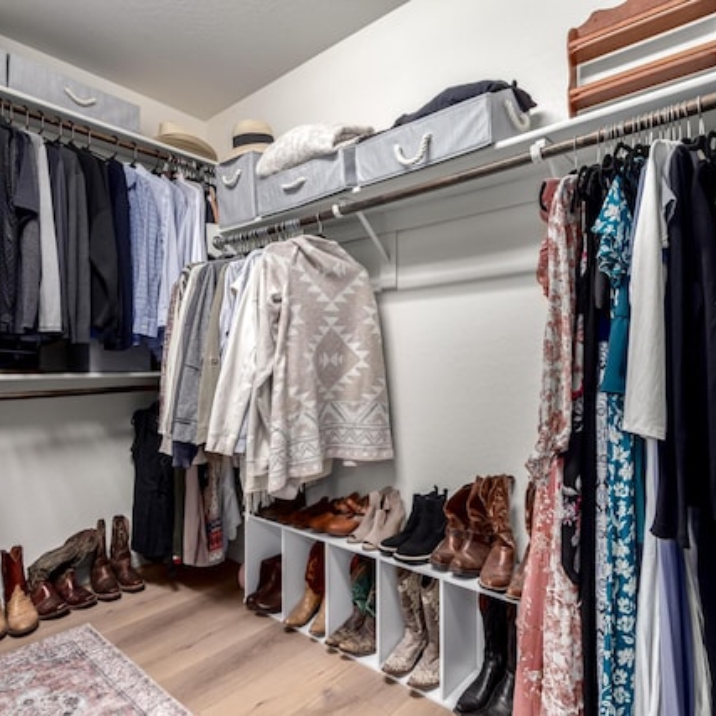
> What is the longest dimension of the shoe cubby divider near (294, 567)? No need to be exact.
Approximately 0.3 metres
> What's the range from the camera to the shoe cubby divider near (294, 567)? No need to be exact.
Approximately 1.8 metres
